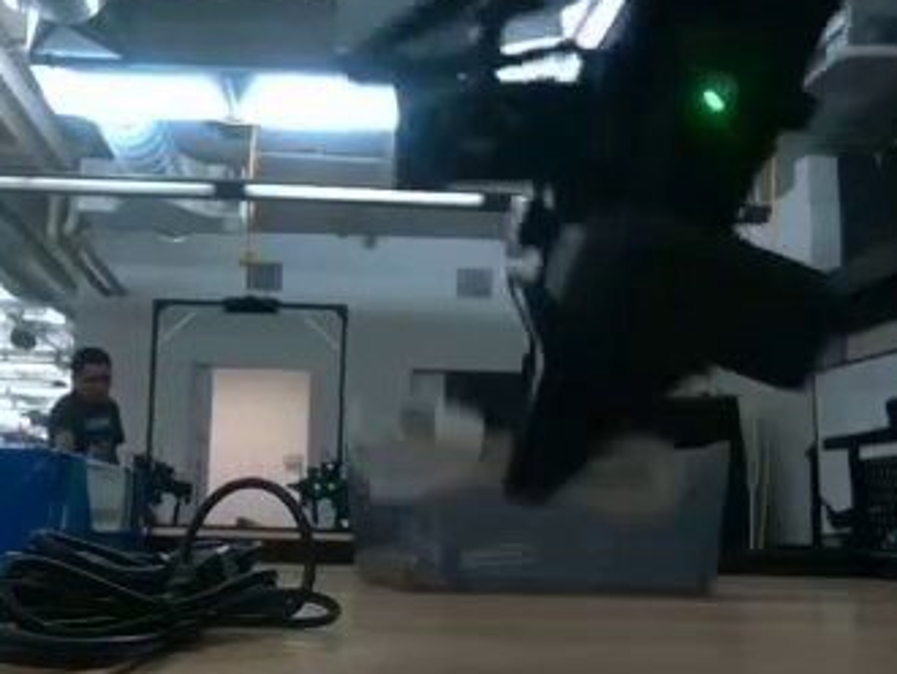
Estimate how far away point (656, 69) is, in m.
0.249
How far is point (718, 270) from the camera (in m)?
0.197
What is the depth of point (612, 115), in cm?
25.0
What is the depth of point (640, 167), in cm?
25.5
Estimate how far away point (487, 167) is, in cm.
26.1
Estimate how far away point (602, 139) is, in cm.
25.1
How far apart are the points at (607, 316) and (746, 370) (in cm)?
3.4
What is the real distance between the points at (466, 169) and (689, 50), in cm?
6.7
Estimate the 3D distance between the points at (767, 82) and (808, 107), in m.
0.014
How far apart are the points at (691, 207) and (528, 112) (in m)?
0.057
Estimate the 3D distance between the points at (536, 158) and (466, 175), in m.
0.021
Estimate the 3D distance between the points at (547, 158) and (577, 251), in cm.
6.4
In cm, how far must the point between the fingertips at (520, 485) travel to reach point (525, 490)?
1.0
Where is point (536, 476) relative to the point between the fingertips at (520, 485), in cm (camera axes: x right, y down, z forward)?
0.3, -0.4, -1.4
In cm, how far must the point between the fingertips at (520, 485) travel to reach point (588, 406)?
4.3
